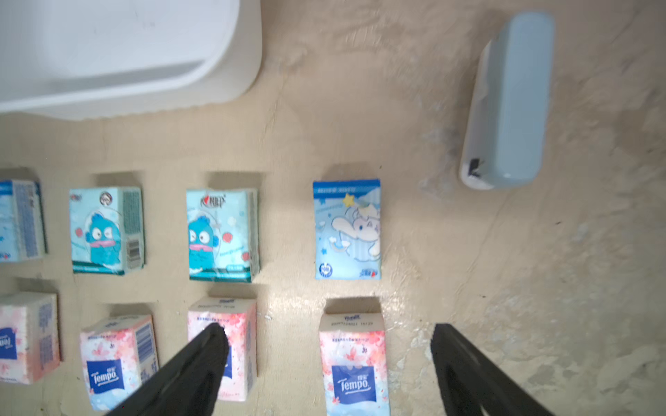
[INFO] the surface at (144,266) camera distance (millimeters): 235
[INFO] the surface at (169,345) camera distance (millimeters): 236
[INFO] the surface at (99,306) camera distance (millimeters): 245
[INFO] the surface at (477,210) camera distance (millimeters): 193
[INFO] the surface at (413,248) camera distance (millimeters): 201
